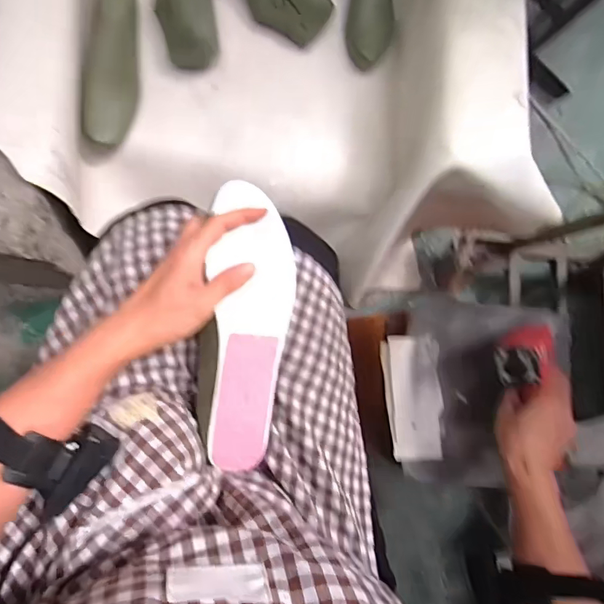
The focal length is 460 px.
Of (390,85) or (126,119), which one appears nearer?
(126,119)

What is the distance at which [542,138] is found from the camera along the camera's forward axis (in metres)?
1.240

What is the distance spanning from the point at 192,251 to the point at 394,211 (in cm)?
47.5

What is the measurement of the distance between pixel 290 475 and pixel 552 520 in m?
0.278

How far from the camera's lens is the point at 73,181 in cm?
58.1

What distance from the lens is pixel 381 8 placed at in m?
0.814

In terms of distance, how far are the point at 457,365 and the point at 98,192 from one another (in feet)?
1.973

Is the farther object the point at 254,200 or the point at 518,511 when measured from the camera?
the point at 518,511

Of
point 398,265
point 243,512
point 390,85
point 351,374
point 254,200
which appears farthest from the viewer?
point 398,265

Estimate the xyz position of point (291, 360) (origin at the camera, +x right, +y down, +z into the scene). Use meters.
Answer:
(-0.014, 0.058, 0.452)

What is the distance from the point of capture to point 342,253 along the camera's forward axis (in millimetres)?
824

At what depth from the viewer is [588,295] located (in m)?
1.133

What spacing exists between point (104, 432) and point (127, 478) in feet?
0.149

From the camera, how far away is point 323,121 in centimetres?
79.6

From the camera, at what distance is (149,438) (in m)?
0.363

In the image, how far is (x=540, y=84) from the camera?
1.221 meters

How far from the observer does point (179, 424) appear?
38.3 cm

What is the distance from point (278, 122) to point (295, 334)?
0.456m

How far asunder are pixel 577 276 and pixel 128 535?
1.175 m

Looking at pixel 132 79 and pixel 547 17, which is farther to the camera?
pixel 547 17

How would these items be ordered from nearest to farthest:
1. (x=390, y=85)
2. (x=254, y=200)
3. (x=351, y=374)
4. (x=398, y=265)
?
(x=254, y=200)
(x=351, y=374)
(x=390, y=85)
(x=398, y=265)

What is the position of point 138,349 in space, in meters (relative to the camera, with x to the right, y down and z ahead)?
(-0.126, 0.036, 0.334)

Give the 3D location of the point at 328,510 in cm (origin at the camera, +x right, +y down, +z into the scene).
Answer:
(2.2, 19.6, 43.6)
